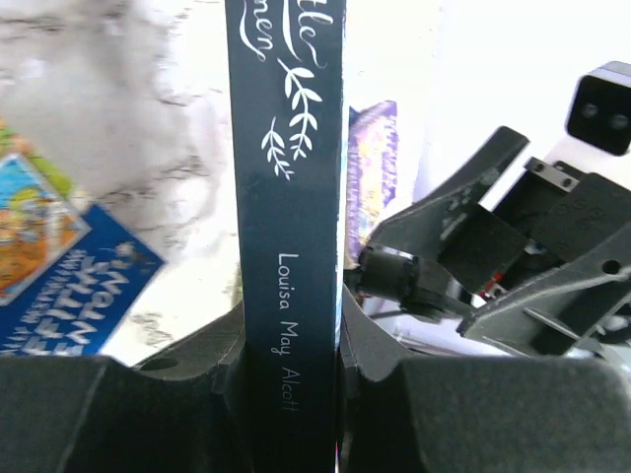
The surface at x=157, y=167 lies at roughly 21cm from the camera.
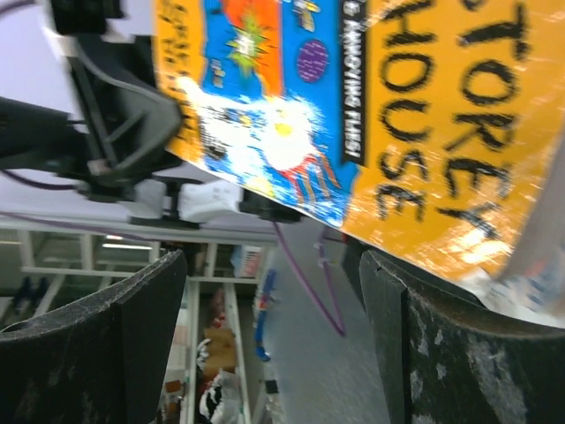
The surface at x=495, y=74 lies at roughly 8cm from the camera.
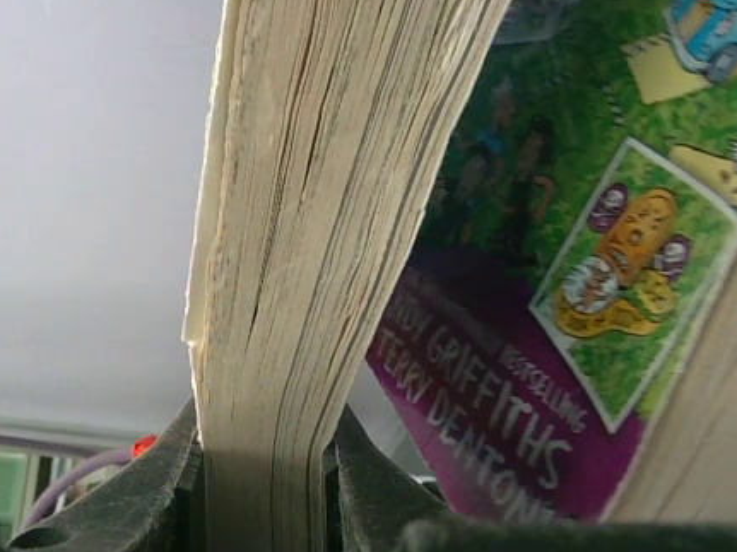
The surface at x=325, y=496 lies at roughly 8cm from the camera.
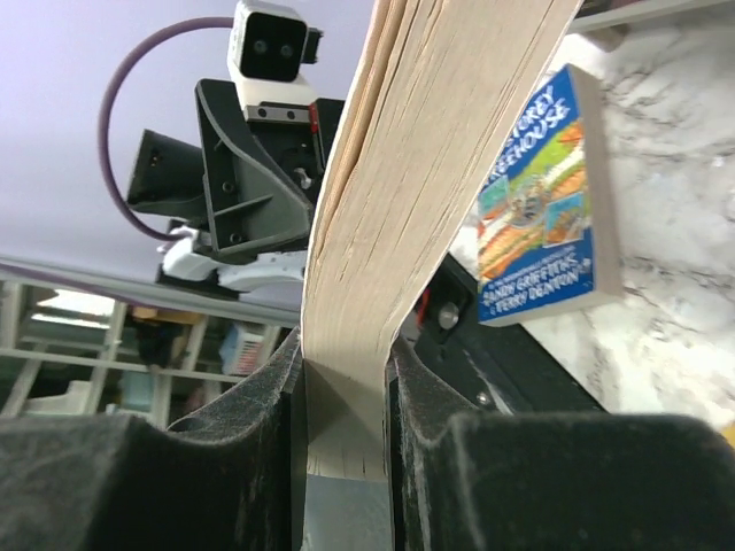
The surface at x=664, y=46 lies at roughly 33cm from the camera.
